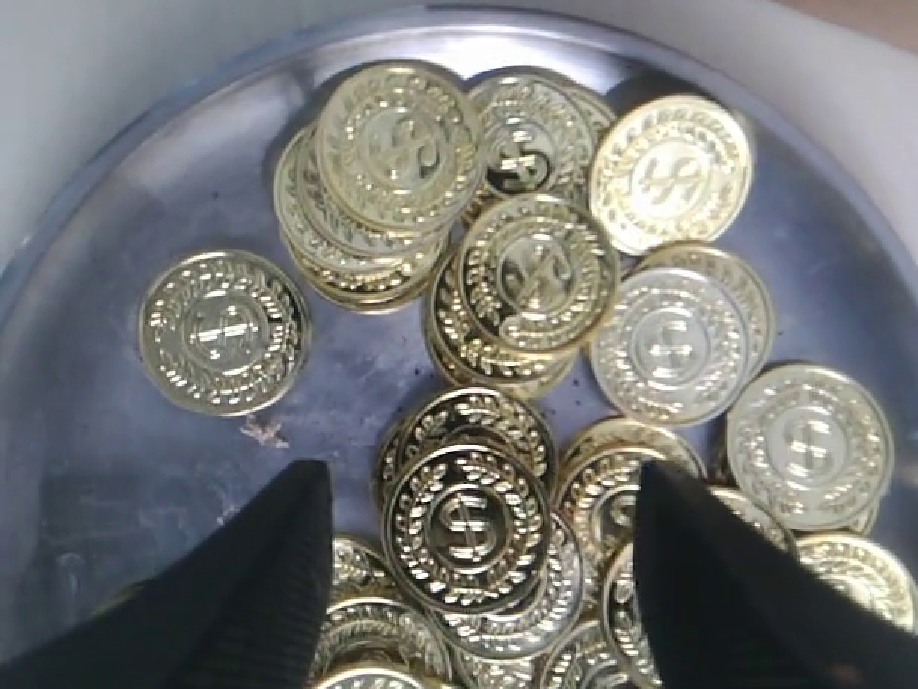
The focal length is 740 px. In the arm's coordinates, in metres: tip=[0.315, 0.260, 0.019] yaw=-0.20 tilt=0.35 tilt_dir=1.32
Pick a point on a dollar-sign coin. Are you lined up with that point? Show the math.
Dollar-sign coin: at (469, 528)
Where the gripper would land: (481, 470)
Error right in the picture ≈ -0.003 m
Error up in the picture ≈ -0.012 m
Picture right, in the arm's axes = (cos(yaw), sin(yaw)) = (cos(-0.20), sin(-0.20)) = (0.980, -0.199)
Picture up, in the arm's axes = (-sin(yaw), cos(yaw)) = (0.199, 0.980)
Move = error right × picture right + error up × picture up = -0.003 × (0.980, -0.199) + (-0.012) × (0.199, 0.980) = (-0.005, -0.011) m
Goal = tip + move = (0.315, 0.260) + (-0.005, -0.011) = (0.310, 0.249) m
Distance to move = √((-0.005)² + (-0.011)²) = 0.012 m
Lined up (within 0.02 m)? 0.012 < 0.02, so yes
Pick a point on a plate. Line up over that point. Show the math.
Plate: at (106, 428)
Where the gripper would land: (481, 470)
Error right in the picture ≈ -0.076 m
Error up in the picture ≈ 0.007 m
Picture right, in the arm's axes = (cos(yaw), sin(yaw)) = (cos(-0.20), sin(-0.20)) = (0.980, -0.199)
Picture up, in the arm's axes = (-sin(yaw), cos(yaw)) = (0.199, 0.980)
Move = error right × picture right + error up × picture up = -0.076 × (0.980, -0.199) + 0.007 × (0.199, 0.980) = (-0.073, 0.022) m
Goal = tip + move = (0.315, 0.260) + (-0.073, 0.022) = (0.242, 0.282) m
Distance to move = √((-0.073)² + 0.022²) = 0.076 m
Already lined up (within 0.02 m)? 0.076 ≥ 0.02, so no
